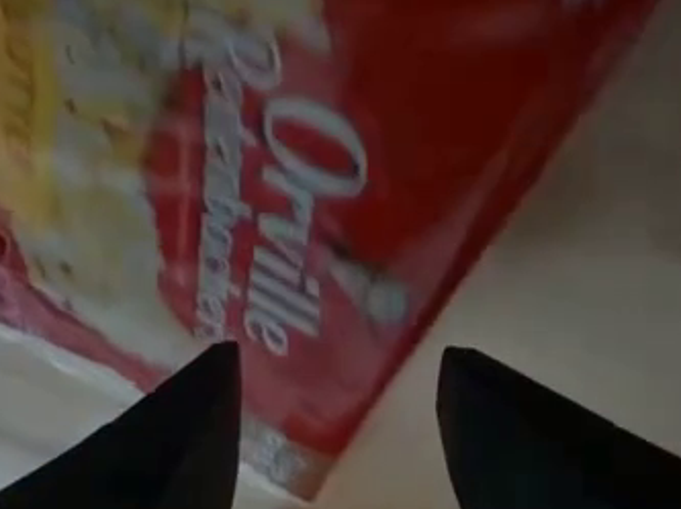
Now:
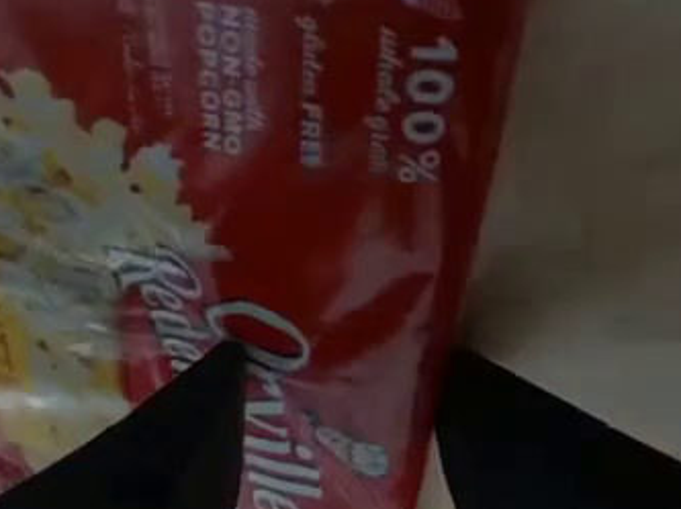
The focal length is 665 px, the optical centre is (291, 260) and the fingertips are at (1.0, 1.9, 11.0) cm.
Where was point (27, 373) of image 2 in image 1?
[45, 132]
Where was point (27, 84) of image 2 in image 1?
out of view
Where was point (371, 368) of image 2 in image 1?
[430, 205]
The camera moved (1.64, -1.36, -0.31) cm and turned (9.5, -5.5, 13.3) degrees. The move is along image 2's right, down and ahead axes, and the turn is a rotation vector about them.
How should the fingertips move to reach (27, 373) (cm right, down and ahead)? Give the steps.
In image 1: (45, 132)
Lens distortion: small
Corrected for the turn = (45, 132) rotated by (-9.5, 5.5, -13.3) degrees = (108, 295)
Parallax in x = 108 − 27 = 81 px
Pixels from centre = 108 − 291 = -183 px
Depth = (focal length × move right − pixels from centre × move ahead) ÷ parallax = (665 × 1.64 − (-183) × (-0.31)) ÷ 81 = (1090.6 − 56.73) ÷ 81 = 1033.87 ÷ 81 = 12.8 cm
Right of the camera = (x − centre x) × depth ÷ focal length = (27 − 291) × 12.8 ÷ 665 = -5.1 cm
Down from the camera = (y − centre y) × depth ÷ focal length = (373 − 260) × 12.8 ÷ 665 = 2.2 cm
Offset = (right, down, depth) − fingertips = (-5.1, 2.2, 12.8) − (1.0, 1.9, 11.0) = (-6.1, 0.3, 1.8) cm
Between the fingers? no
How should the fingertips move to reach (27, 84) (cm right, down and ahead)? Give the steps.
In image 1: out of view, so can't triangulate
Depth ≈ 9.0 cm
Right of the camera = (x − centre x) × depth ÷ focal length = (27 − 291) × 9.0 ÷ 665 = -3.6 cm
Down from the camera = (y − centre y) × depth ÷ focal length = (84 − 260) × 9.0 ÷ 665 = -2.4 cm
Offset = (right, down, depth) − fingertips = (-3.6, -2.4, 9.0) − (1.0, 1.9, 11.0) = (-4.6, -4.3, -2.0) cm
Between the fingers? no
